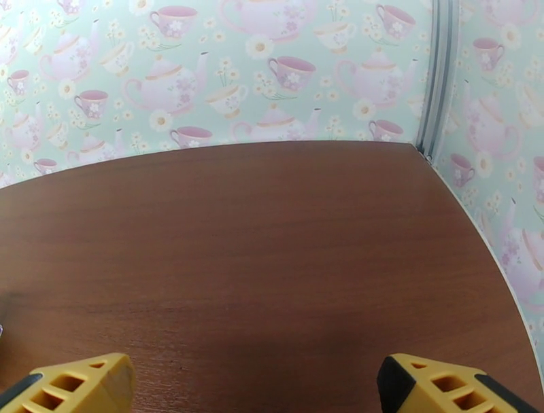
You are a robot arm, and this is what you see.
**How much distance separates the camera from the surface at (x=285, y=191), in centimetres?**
31 centimetres

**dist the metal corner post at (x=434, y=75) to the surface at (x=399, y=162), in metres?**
0.18 metres

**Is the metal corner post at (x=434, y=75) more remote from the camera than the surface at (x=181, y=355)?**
yep

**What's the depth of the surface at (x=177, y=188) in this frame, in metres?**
0.32 metres

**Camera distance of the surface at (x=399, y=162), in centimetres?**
36 centimetres

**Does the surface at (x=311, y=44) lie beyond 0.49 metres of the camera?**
nope

